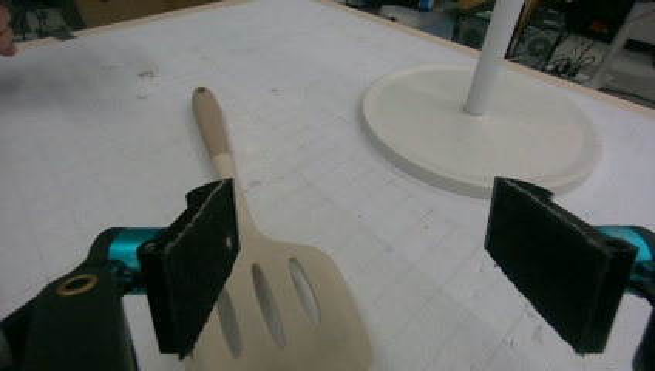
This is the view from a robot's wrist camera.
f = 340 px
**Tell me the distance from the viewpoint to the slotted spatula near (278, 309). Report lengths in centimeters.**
16.5 cm

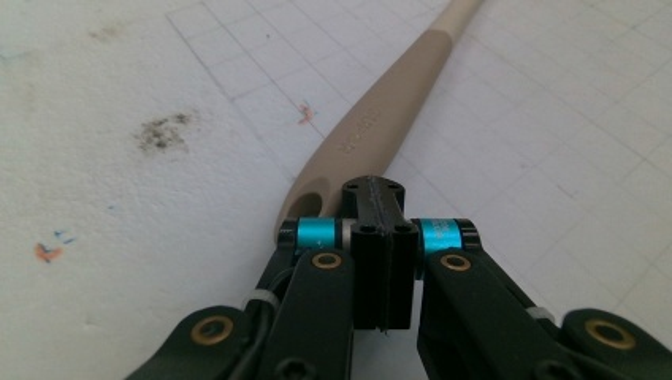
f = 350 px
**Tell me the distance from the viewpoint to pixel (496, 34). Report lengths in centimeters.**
17.6 cm

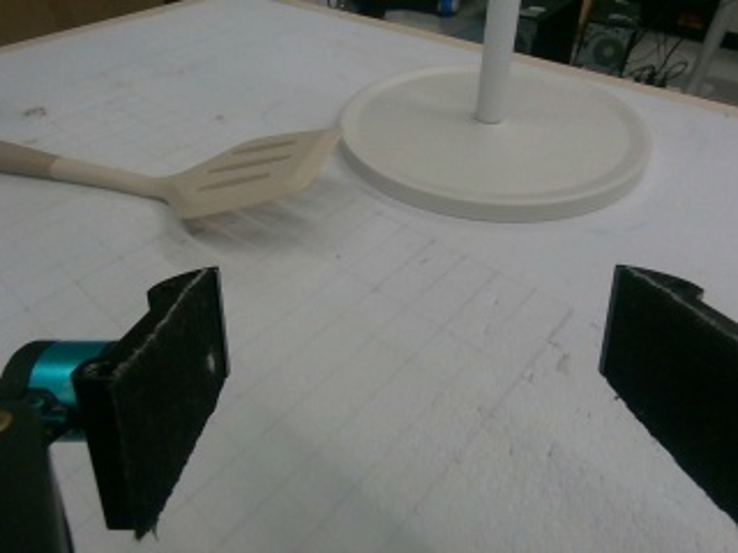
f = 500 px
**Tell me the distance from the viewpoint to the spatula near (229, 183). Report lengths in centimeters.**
26.8 cm

